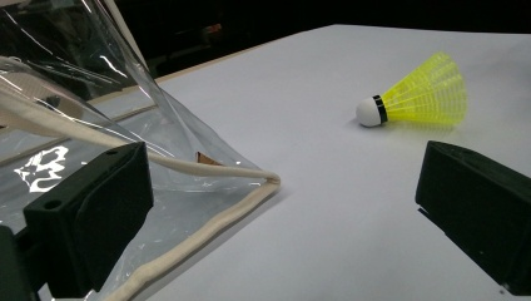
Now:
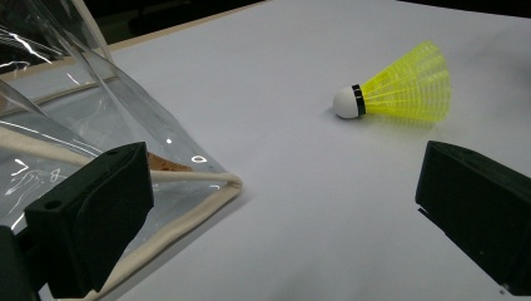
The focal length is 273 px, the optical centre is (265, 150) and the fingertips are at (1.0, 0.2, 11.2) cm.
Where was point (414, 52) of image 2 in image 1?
[428, 62]
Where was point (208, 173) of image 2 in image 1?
[251, 169]
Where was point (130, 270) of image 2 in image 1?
[181, 256]
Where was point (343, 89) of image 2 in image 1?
[365, 100]
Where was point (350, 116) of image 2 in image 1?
[373, 123]
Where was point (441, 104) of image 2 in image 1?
[458, 106]
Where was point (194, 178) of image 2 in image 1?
[239, 174]
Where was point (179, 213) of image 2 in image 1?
[227, 206]
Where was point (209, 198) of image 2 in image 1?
[252, 193]
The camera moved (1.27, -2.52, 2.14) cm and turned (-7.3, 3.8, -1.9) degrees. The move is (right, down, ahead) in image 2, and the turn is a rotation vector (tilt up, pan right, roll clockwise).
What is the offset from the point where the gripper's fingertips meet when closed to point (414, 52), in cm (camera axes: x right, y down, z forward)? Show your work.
Same point in image 1: (428, 62)
Lens distortion: small
With the camera's turn undone = (428, 62) rotated by (7.3, -3.8, 1.9) degrees = (415, 31)
Disparity in y = 31 - 52 = -21 px
Pixels from centre = 31 - 150 = -119 px
Depth = (focal length · move down - pixels from centre · move ahead) / disparity = (273 · (-2.52) - (-119) · 2.14) / (-21) = (-687.96 - (-254.66)) / (-21) = -433.3 / (-21) = 20.6 cm
Right of the camera ≈ 11.4 cm
Down from the camera ≈ -7.4 cm
From the fingertips = (right, down, depth) - fingertips = (11.4, -7.4, 20.6) - (1.0, 0.2, 11.2) = (10.4, -7.6, 9.4) cm
Is that point where the fingertips would close? no
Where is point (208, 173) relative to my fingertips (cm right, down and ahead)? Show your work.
Same point in image 1: (251, 169)
Lens distortion: small
With the camera's turn undone = (251, 169) rotated by (7.3, -3.8, 1.9) degrees = (233, 133)
Disparity in y = 133 - 173 = -40 px
Pixels from centre = 133 - 150 = -17 px
Depth = (focal length · move down - pixels from centre · move ahead) / disparity = (273 · (-2.52) - (-17) · 2.14) / (-40) = (-687.96 - (-36.38)) / (-40) = -651.58 / (-40) = 16.3 cm
Right of the camera = (x - centre x) · depth / focal length = (208 - 265) · 16.3 / 273 = -3.4 cm
Down from the camera = (y - centre y) · depth / focal length = (173 - 150) · 16.3 / 273 = 1.4 cm
From the fingertips = (right, down, depth) - fingertips = (-3.4, 1.4, 16.3) - (1.0, 0.2, 11.2) = (-4.4, 1.2, 5.1) cm
Is that point where the fingertips would close? no
